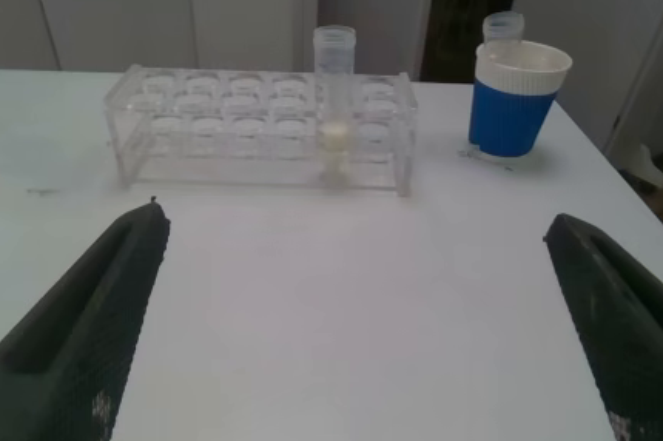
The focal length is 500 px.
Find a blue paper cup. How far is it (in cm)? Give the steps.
Position in the image: (506, 108)
Edge pixels: (514, 158), (525, 42)
Apparent size = sqrt((525 - 514)**2 + (158 - 42)**2) = 117 px
Actual size ~ 10.1 cm
Depth = focal length * actual size / apparent size = 500 * 10.1 / 117 = 43.2 cm
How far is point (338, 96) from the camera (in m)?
0.378
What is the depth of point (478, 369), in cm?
28.3
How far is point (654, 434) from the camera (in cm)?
8.2
